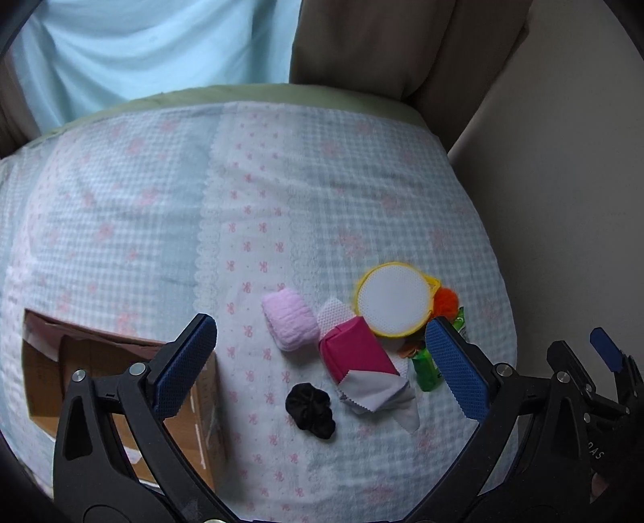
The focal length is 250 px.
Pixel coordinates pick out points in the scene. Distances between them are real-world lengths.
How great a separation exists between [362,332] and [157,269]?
0.31 metres

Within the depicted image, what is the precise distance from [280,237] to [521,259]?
58.1 centimetres

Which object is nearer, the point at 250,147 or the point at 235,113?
the point at 250,147

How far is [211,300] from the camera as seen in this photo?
1.032ft

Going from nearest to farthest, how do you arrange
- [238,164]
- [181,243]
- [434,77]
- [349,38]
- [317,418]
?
[317,418] → [181,243] → [238,164] → [349,38] → [434,77]

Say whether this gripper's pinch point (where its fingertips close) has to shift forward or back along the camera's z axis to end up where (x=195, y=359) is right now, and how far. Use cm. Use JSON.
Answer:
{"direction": "back", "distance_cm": 4.4}

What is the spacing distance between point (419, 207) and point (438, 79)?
437 mm

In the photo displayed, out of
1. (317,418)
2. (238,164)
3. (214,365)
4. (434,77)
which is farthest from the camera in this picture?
(434,77)

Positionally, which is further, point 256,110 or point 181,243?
point 256,110

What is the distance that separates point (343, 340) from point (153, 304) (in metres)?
0.27

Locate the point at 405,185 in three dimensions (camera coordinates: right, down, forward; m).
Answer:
(0.161, -0.119, 0.456)

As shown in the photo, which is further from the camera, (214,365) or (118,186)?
(118,186)

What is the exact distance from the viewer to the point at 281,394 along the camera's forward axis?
10.93 inches

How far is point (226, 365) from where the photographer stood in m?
0.28

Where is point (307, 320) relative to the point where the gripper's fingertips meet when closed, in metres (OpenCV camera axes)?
(-0.018, 0.053, 0.153)

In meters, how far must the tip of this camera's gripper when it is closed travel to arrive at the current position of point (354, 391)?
0.19

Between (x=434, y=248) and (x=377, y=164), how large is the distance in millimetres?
195

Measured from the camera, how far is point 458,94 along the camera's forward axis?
1.797 feet

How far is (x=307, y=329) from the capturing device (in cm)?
27.8

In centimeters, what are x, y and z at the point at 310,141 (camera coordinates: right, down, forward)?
(-2.3, -20.9, 46.3)

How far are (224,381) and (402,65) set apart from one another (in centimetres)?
76.8

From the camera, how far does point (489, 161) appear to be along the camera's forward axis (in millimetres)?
569

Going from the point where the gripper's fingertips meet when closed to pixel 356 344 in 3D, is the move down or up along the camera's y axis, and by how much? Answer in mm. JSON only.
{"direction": "down", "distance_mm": 83}

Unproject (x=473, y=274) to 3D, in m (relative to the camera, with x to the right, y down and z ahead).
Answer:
(0.279, 0.052, 0.395)

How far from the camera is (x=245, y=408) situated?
0.855ft

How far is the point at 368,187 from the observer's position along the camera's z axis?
43.2cm

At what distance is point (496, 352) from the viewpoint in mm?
336
